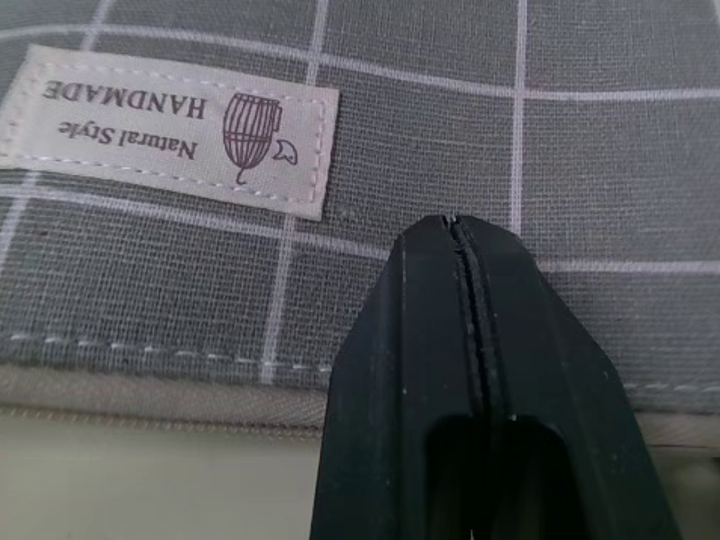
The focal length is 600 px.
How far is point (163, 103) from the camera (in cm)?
10.4
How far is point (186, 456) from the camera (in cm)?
8.6
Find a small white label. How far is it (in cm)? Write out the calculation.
Location: (160, 127)
Edges: (2, 102), (330, 154)
Span in the image = √((330 - 2)² + (154 - 102)²) = 332 px
Physical span ≈ 5.9 cm
Distance = focal length × physical span / span in the image = 600 × 5.9 / 332 = 10.7 cm
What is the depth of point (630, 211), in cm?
9.8
